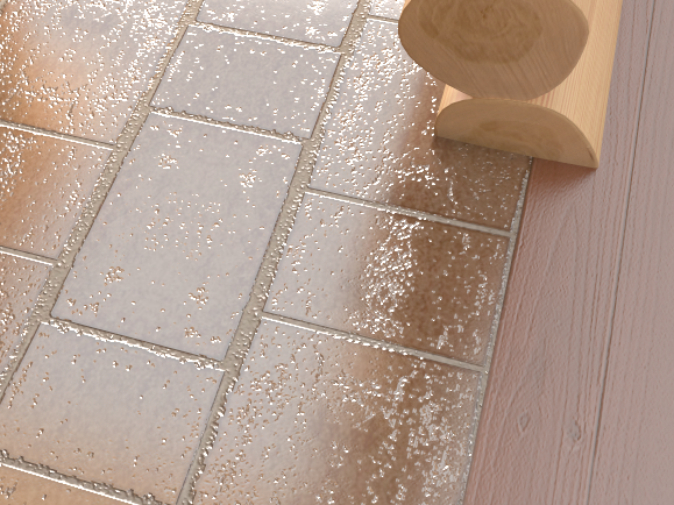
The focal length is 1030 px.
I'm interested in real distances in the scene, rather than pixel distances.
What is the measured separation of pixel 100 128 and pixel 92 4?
1.29 ft

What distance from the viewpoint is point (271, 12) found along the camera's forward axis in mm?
2350

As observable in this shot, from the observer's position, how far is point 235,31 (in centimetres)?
231

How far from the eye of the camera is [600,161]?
2118 mm

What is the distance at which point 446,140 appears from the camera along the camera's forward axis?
2.14 meters

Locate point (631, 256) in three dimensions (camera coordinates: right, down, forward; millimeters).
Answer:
(545, 7, 1988)

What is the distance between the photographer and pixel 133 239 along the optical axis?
6.49 feet

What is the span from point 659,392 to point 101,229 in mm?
1055

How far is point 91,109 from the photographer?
2.16 m

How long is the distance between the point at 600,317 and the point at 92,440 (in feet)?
3.03

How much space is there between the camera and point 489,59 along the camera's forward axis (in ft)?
6.37

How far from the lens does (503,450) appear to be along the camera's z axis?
1.76m

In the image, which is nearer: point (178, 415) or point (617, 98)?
point (178, 415)

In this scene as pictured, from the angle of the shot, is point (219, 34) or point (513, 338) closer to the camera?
point (513, 338)

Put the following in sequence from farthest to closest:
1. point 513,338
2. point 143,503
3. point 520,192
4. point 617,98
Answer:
1. point 617,98
2. point 520,192
3. point 513,338
4. point 143,503

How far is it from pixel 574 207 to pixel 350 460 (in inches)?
27.1

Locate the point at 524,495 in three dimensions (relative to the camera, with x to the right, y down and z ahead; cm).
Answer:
(30, 39, 171)

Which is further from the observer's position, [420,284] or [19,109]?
[19,109]

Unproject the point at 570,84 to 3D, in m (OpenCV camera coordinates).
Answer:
(0.45, -0.33, 2.06)

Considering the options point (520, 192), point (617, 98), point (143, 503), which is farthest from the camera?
point (617, 98)

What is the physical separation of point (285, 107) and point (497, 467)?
875 mm

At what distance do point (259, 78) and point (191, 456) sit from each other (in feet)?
2.90

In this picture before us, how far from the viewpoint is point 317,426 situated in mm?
1767
